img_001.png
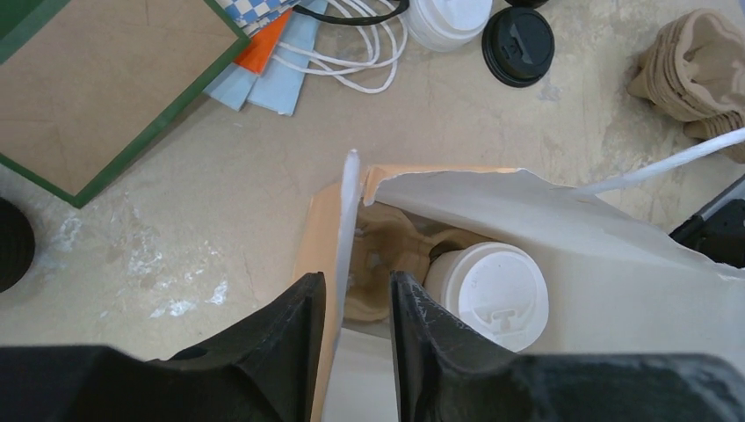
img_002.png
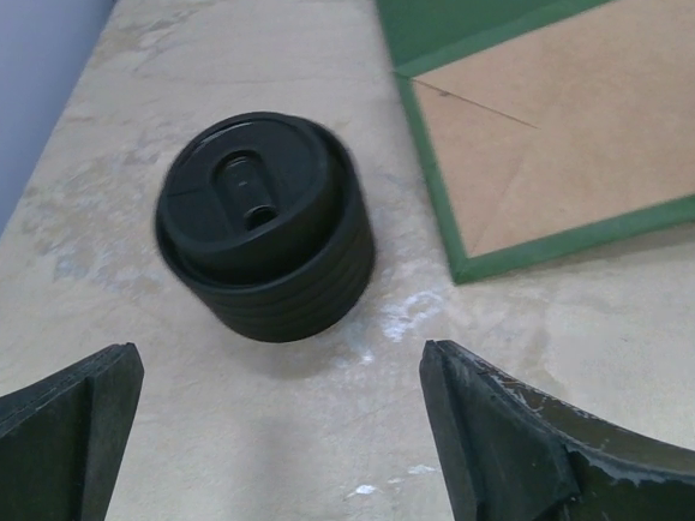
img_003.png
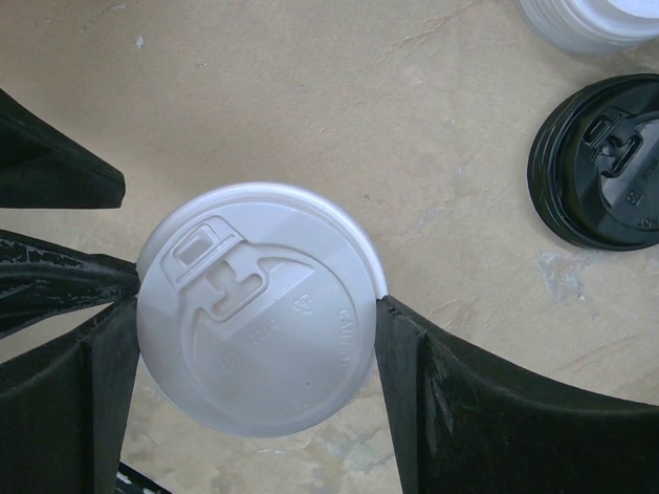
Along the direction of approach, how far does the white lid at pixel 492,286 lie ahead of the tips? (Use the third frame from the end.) Approx. 0.062 meters.
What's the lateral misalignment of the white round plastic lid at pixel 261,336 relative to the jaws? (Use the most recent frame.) 0.001 meters to the right.
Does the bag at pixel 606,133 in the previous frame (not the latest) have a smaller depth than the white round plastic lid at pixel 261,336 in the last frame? No.
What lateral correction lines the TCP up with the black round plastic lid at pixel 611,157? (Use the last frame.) 0.174 meters to the right.
